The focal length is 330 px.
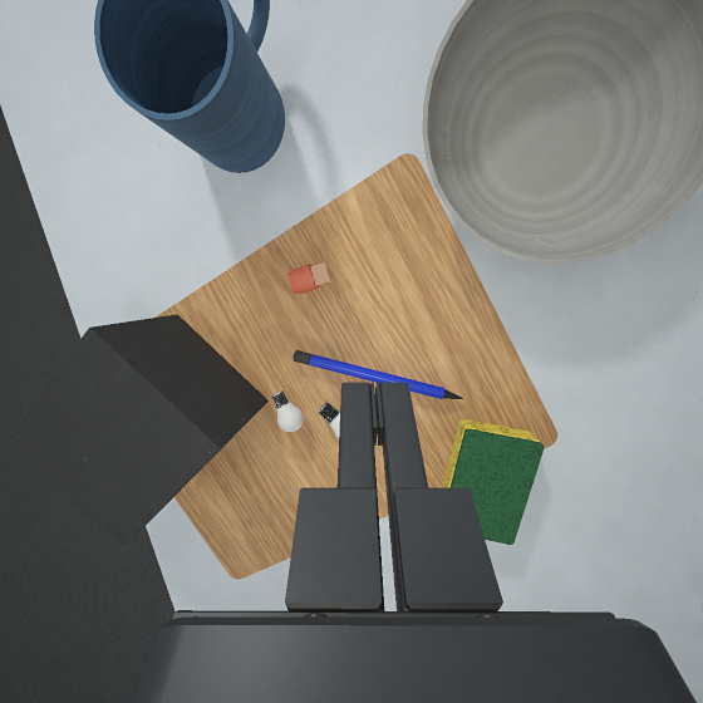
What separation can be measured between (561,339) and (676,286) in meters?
0.085

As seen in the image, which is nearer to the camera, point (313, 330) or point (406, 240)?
point (406, 240)

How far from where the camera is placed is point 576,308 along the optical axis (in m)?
0.252

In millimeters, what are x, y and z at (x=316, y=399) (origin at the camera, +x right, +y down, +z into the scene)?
(-30, 43, 289)

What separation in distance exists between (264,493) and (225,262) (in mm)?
215

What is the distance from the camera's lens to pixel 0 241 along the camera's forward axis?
1.254 metres

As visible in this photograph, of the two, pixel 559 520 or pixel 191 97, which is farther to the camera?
pixel 559 520

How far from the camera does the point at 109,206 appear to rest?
27.3cm

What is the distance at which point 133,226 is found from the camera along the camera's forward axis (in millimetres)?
274

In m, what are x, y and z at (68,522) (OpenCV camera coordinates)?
(-1.294, 0.783, 1.499)

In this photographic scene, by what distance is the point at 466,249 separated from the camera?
9.91 inches

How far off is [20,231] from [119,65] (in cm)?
156.7

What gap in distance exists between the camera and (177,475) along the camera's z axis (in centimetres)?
21.4

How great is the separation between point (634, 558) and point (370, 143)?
41.2 cm

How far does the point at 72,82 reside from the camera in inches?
10.09

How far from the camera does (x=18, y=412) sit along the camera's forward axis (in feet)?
4.609

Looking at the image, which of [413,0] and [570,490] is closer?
[413,0]
